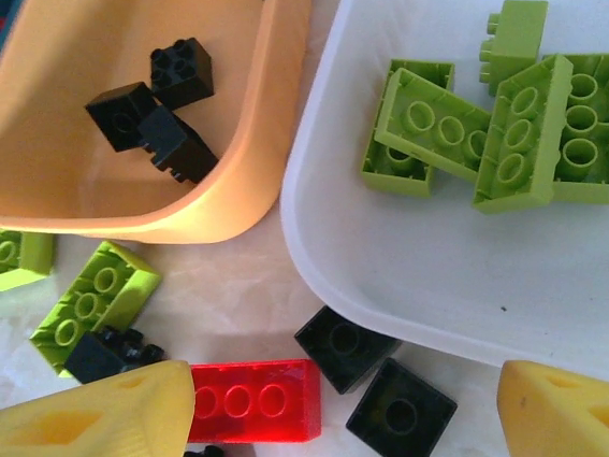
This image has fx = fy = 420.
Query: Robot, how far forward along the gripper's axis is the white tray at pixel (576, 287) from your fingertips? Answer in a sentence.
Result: In the gripper's forward direction, the gap from the tips to the white tray at pixel (576, 287) measures 3.1 inches.
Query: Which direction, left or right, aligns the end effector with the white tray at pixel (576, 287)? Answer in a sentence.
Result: To grasp the white tray at pixel (576, 287), the jaws have to slide right.
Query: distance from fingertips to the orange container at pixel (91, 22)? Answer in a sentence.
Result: Measured at the fingertips, my distance to the orange container at pixel (91, 22) is 11.8 inches.
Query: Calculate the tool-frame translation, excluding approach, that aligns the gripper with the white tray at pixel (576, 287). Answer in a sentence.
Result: In gripper coordinates, pointing the fingers straight at the white tray at pixel (576, 287) calls for a shift of 3.8 inches to the right and 1.1 inches down.
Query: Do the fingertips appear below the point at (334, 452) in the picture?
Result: No.
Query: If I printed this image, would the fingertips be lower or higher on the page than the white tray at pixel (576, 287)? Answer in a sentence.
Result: The fingertips are lower in the image.
